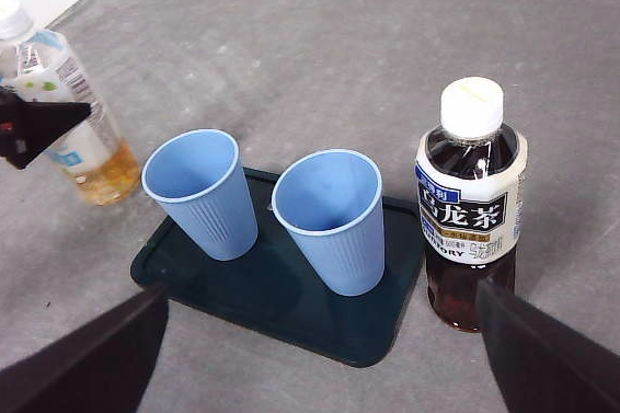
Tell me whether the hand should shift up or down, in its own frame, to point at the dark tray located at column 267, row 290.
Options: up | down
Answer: down
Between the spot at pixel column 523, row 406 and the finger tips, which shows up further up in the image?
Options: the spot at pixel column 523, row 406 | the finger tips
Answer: the finger tips
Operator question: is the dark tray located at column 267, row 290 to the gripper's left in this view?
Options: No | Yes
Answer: Yes
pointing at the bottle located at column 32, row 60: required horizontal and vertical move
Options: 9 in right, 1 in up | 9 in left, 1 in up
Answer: 9 in left, 1 in up
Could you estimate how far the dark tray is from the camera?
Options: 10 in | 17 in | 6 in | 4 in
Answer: 17 in
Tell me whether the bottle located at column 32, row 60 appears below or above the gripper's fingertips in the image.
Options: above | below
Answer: above
